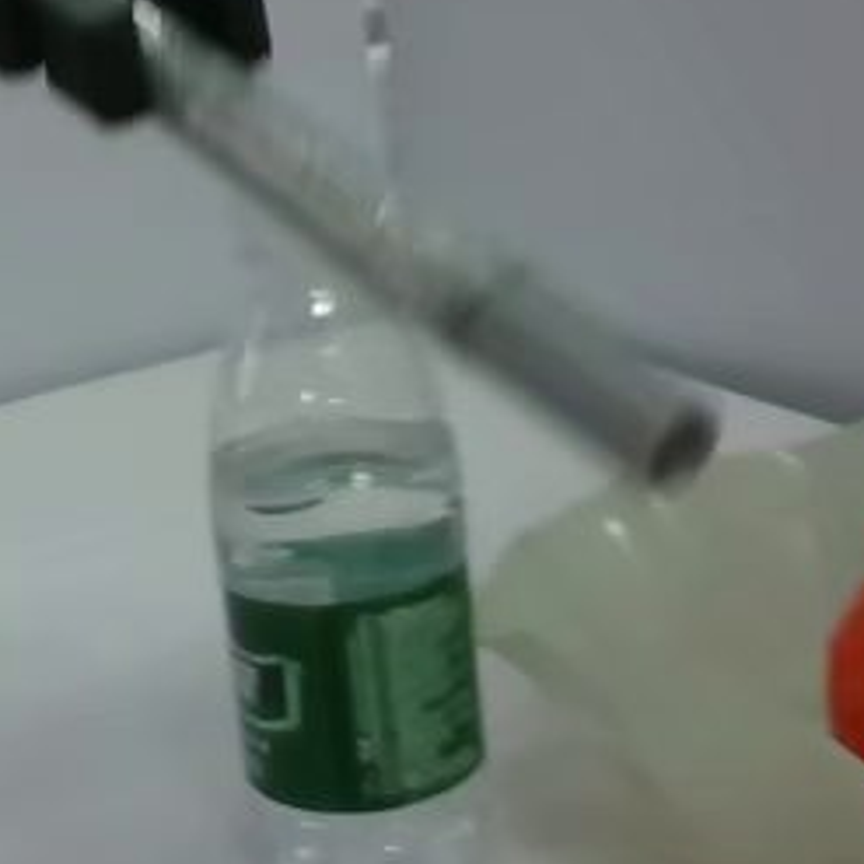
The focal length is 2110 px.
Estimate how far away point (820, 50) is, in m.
0.787
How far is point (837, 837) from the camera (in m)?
0.463
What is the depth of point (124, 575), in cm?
73.9
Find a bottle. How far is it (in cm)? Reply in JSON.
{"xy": [337, 515], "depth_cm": 48.0}
